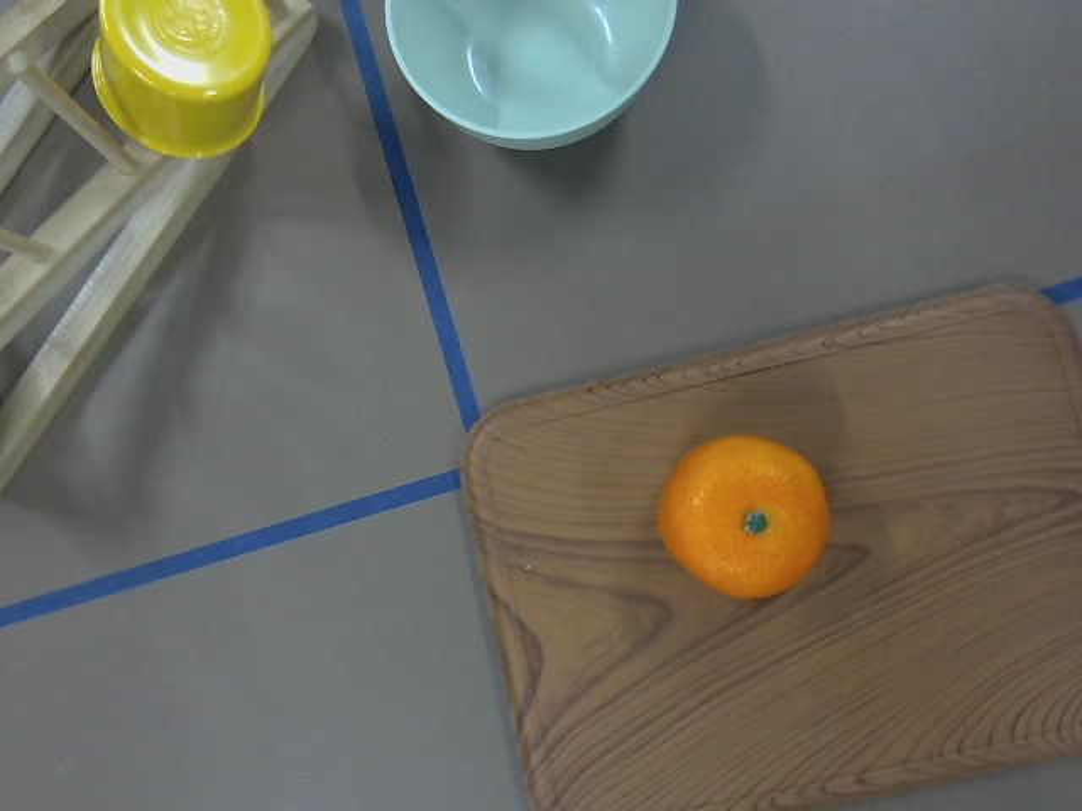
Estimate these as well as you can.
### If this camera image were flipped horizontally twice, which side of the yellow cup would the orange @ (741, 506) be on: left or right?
right

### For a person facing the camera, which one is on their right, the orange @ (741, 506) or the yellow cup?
the yellow cup

